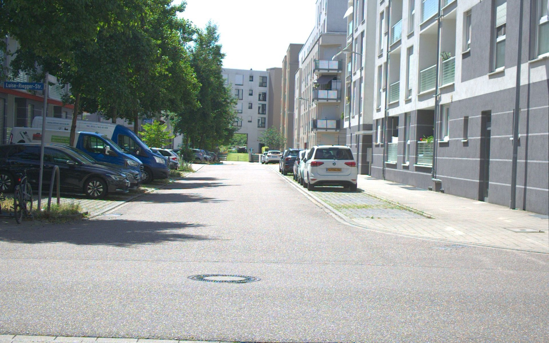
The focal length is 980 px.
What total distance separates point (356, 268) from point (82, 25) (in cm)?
1074

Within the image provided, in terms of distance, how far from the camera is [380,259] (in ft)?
43.4

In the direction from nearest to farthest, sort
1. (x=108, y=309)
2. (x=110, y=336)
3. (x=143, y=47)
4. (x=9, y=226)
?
(x=110, y=336) < (x=108, y=309) < (x=9, y=226) < (x=143, y=47)

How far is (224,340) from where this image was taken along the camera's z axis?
7495 mm

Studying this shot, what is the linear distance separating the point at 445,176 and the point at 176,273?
1003 inches

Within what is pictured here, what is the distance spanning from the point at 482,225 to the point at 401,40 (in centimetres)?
2998

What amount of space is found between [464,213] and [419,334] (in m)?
14.8

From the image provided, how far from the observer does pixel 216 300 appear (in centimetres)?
905

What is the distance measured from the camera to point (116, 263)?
38.8 ft

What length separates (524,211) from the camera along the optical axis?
925 inches

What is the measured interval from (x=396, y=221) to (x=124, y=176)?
10.8 m

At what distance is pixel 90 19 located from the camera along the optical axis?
20.7 meters

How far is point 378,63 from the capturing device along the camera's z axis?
5806 centimetres

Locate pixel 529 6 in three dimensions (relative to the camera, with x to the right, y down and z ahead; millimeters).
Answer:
(6545, -4101, 24965)

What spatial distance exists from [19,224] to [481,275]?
9494 millimetres

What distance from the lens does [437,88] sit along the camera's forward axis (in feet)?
123

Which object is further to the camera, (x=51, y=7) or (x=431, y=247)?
(x=51, y=7)

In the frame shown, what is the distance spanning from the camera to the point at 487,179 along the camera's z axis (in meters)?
28.9

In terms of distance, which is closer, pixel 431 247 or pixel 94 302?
pixel 94 302

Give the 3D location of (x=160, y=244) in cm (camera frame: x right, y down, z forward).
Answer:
(-168, 114, 1473)

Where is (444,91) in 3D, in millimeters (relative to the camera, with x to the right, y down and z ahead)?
(6337, -2797, 36154)

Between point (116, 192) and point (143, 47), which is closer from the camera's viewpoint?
point (116, 192)

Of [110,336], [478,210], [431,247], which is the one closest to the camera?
[110,336]
